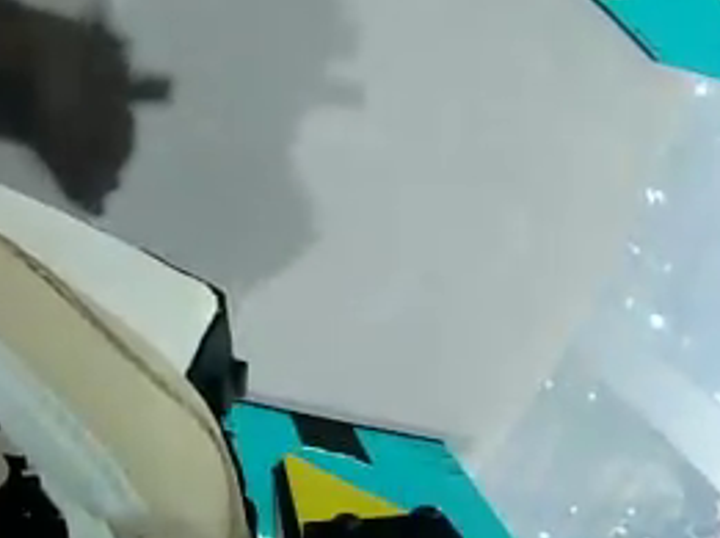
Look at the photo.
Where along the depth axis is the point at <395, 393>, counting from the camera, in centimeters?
Maybe 48.1 cm.
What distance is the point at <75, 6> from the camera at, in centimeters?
Somewhere near 27.3 cm.
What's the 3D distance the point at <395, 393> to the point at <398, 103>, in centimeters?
Approximately 23.6 cm.
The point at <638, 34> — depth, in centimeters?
41.4 cm or so.
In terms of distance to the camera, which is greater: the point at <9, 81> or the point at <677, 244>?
The point at <677, 244> is further away.
